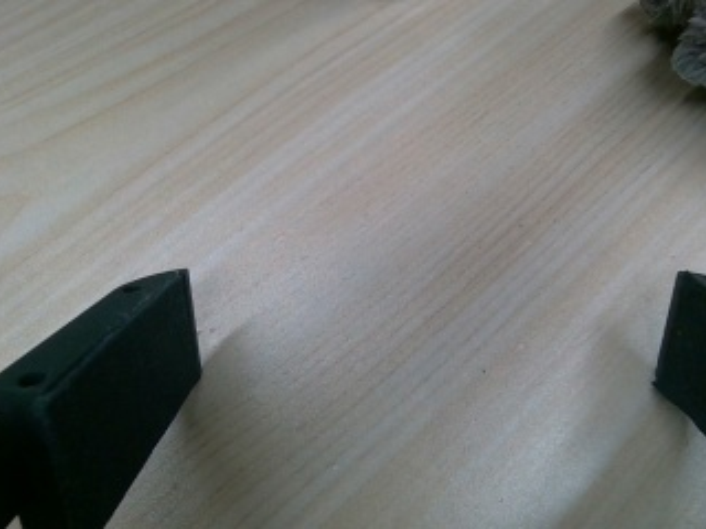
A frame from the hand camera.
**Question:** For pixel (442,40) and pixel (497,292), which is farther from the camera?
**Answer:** pixel (442,40)

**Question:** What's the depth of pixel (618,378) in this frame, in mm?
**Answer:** 95

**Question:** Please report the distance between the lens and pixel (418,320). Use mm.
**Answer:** 103

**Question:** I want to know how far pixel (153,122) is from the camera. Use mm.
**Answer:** 132

